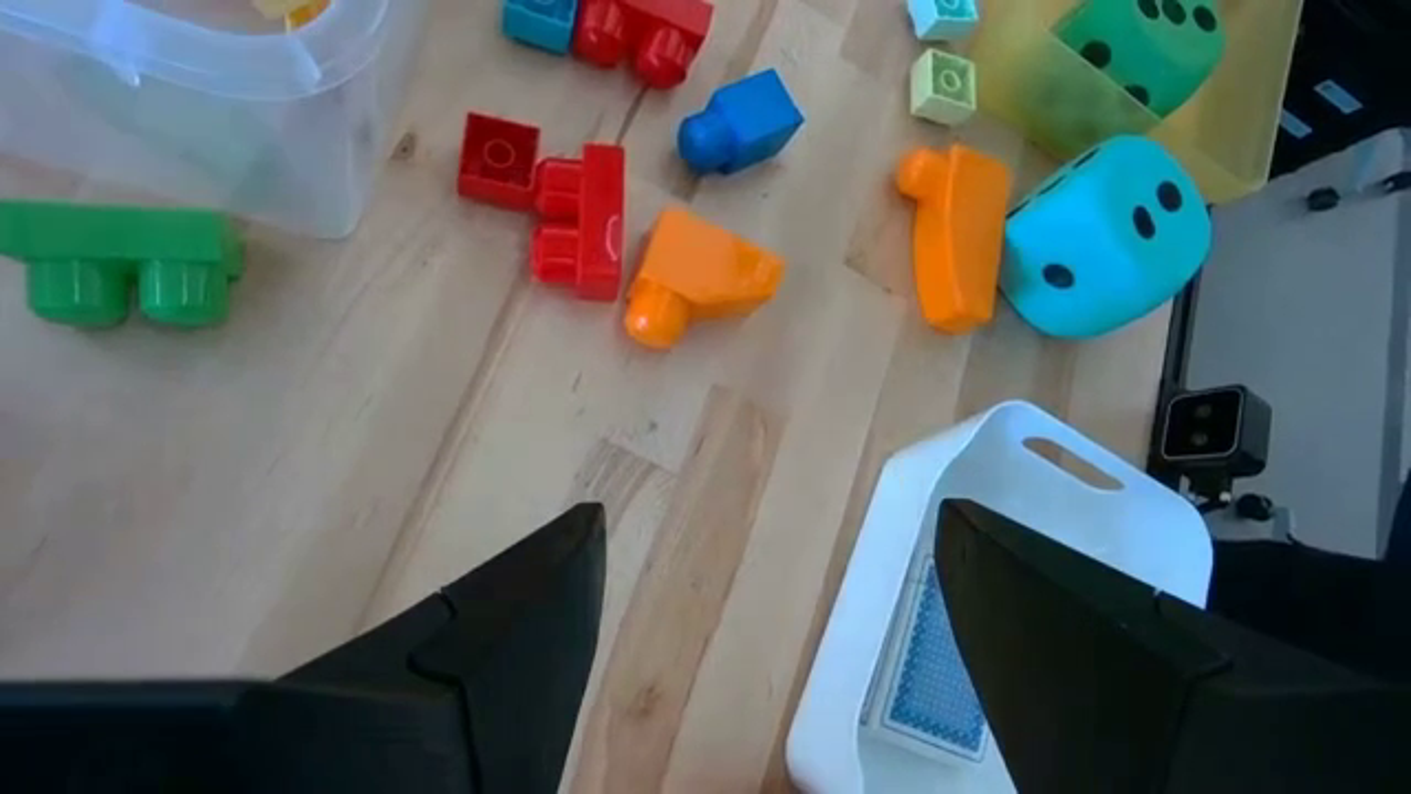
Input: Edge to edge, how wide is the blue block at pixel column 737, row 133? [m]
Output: 0.039
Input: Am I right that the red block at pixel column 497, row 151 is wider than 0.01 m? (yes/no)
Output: yes
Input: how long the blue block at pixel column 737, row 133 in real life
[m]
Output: 0.061
